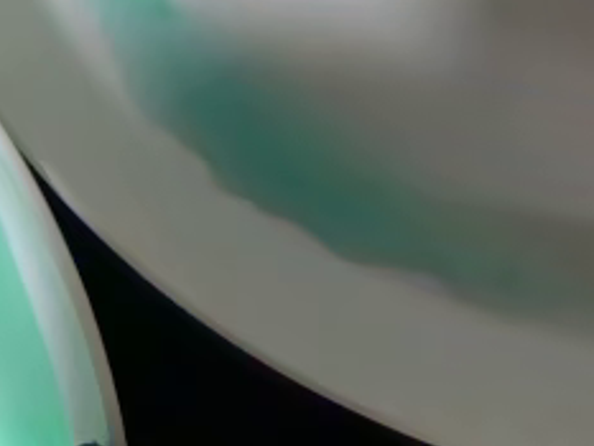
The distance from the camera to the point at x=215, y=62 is 103 mm.
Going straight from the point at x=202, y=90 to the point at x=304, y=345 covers 33 mm.
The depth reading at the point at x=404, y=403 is 104 mm.
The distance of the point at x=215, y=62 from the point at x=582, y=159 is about 44 mm.
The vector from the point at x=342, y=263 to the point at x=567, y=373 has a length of 28 mm.
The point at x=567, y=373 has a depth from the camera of 106 mm.
